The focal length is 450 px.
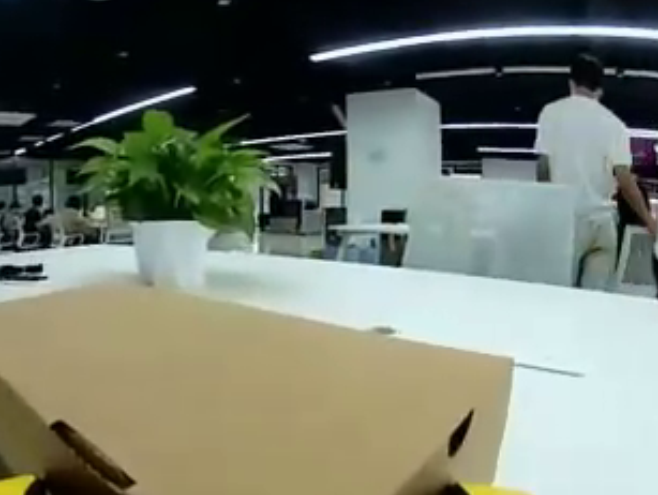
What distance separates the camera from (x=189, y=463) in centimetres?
8.9

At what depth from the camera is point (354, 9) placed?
3.398m

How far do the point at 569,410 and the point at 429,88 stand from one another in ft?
18.677

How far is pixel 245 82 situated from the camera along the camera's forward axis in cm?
508.9

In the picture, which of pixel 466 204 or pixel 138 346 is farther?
pixel 466 204

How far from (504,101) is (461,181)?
5.105 metres

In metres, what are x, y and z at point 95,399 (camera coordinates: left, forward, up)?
(0.069, 0.117, -0.046)

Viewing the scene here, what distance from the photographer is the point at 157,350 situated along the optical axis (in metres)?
0.169

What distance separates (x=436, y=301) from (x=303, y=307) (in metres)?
0.238

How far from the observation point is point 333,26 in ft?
12.341

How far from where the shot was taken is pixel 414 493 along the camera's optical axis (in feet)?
0.303

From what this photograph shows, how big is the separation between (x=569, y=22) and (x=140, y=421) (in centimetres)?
415.9

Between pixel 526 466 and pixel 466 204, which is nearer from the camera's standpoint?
pixel 526 466

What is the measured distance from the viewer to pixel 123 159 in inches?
30.40

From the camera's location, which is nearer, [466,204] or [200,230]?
[200,230]

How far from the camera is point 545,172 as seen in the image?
6.823 feet

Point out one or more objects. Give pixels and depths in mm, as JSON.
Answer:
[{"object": "potted plant", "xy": [176, 191], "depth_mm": 747}, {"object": "box", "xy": [247, 438], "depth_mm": 104}]

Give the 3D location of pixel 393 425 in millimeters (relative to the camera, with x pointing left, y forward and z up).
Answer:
(-19, 115, -47)
